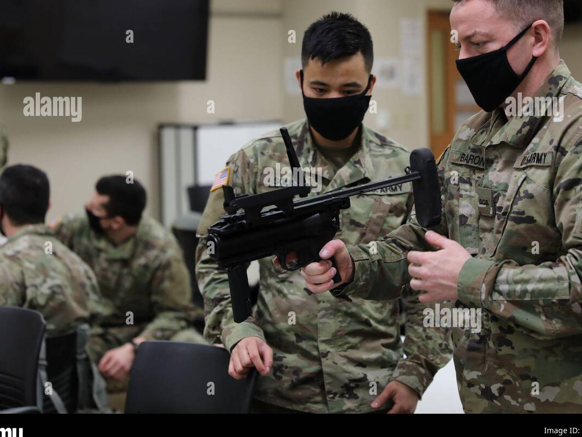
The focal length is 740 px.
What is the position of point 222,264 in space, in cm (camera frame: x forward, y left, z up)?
(138, 13, -9)

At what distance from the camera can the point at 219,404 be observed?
1.80 m

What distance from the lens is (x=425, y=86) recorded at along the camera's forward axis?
573 centimetres

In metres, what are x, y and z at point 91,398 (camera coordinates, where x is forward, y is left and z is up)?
(2.68, 0.72, -0.65)

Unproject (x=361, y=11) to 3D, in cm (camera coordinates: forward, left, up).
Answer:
(536, -51, 151)

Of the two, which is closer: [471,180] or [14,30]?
[471,180]

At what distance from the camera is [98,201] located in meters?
3.08

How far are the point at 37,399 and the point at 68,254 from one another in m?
0.64

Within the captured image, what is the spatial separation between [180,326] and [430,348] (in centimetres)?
159

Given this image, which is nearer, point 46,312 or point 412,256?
point 412,256

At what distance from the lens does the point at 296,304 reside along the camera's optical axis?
172 centimetres

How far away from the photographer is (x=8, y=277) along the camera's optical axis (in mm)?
2466

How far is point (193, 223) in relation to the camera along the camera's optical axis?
3717 millimetres

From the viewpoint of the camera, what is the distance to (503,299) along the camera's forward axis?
4.08ft

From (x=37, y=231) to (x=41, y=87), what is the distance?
291cm

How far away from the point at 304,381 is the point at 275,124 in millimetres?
4482

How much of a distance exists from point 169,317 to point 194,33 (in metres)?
3.11

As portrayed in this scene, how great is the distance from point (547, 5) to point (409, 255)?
0.52m

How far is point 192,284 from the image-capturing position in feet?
12.7

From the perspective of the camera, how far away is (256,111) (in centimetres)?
614

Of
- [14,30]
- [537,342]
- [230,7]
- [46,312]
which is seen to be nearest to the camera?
[537,342]
